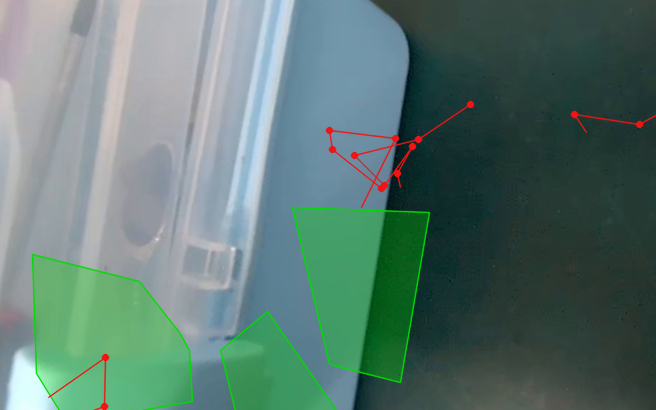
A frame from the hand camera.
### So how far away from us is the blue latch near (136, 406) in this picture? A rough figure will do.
10 cm

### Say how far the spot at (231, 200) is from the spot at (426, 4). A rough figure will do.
11 cm

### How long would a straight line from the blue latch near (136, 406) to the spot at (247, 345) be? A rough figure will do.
3 cm

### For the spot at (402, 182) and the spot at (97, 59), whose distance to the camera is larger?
The spot at (402, 182)

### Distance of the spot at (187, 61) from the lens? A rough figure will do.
12 cm

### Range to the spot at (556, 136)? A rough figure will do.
15 cm

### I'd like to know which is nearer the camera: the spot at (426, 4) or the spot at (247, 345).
The spot at (247, 345)

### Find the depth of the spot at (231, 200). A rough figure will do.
12 cm

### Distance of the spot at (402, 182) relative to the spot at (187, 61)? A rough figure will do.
9 cm

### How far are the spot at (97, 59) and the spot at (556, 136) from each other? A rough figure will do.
13 cm

